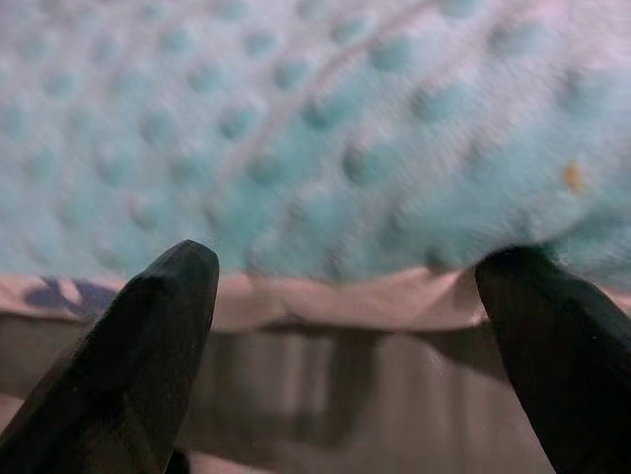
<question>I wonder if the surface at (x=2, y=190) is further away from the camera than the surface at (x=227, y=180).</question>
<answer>yes</answer>
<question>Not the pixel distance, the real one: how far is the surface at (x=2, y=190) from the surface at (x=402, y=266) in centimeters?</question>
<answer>13.4 centimeters</answer>
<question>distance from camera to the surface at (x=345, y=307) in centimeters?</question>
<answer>11.0 centimeters</answer>
